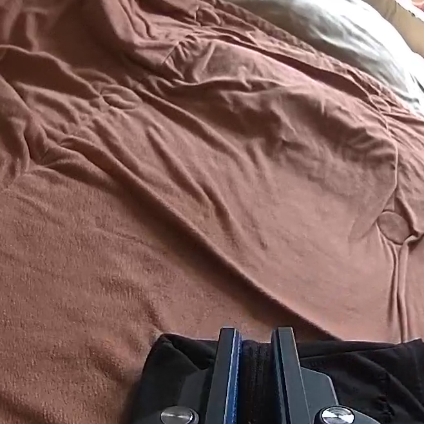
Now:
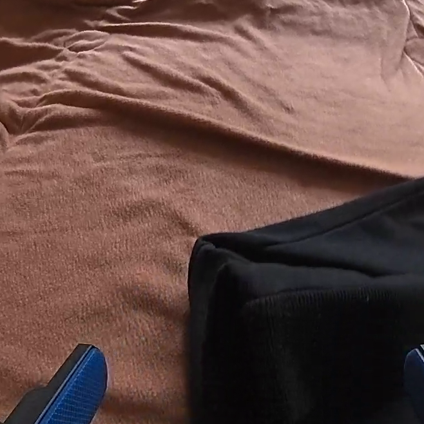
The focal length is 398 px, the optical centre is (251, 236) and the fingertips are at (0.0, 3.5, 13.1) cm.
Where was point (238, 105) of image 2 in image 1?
[225, 225]
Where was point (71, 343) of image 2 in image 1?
[36, 373]
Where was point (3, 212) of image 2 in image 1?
[6, 233]
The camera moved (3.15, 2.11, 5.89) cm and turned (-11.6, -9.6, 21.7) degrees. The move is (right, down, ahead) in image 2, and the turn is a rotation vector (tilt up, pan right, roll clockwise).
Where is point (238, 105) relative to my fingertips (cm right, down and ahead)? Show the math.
Match in image 1: (225, 225)
Lens distortion: too large to triangulate
Depth by eye ≈ 32.0 cm
Right of the camera ≈ -1.1 cm
Down from the camera ≈ -11.0 cm
Offset = (right, down, depth) - fingertips = (-1.1, -11.0, 32.0) - (0.0, 3.5, 13.1) = (-1.1, -14.5, 18.9) cm
If I closed now, would that point be between the fingertips? no
